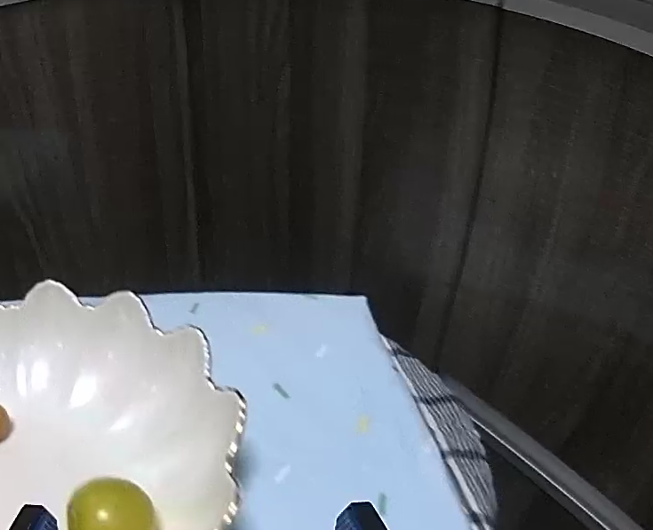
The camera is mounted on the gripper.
From the lens, the surface at (612, 165) is about 31 centimeters away.
The Euclidean distance from the surface at (612, 165) to the surface at (48, 449) measures 40 centimeters.
Of the surface at (533, 337) and the surface at (48, 449), the shallower in depth is the surface at (48, 449).
From the look of it, the surface at (322, 336) is 42 centimeters from the camera.
